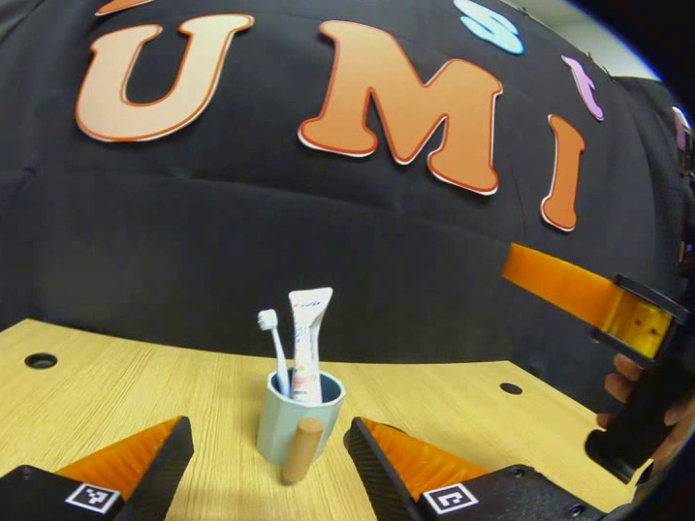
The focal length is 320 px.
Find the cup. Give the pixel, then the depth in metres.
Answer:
(291,416), 0.256 metres

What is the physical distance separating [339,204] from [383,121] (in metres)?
0.177

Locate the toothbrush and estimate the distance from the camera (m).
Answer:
(281, 369), 0.287 m

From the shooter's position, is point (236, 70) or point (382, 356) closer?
point (236, 70)

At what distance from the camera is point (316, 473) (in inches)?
10.13

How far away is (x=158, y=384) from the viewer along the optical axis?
1.131 ft

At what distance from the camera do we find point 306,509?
198 mm

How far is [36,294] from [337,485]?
24.95 inches

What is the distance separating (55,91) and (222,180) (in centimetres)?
42.1

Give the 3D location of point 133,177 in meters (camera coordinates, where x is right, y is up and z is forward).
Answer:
(-0.325, 0.161, 0.388)

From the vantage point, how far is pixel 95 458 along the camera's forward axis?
0.062 meters

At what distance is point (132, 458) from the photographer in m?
0.071

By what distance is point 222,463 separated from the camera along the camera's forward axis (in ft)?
0.774

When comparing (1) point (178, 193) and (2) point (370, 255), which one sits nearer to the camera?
(1) point (178, 193)

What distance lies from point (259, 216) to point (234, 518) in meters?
0.451

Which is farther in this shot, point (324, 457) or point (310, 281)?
point (310, 281)

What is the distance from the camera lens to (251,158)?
43.5 centimetres

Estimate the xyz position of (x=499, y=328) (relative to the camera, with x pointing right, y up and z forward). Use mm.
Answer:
(383, -173, 680)

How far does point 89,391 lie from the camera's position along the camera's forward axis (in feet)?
0.866
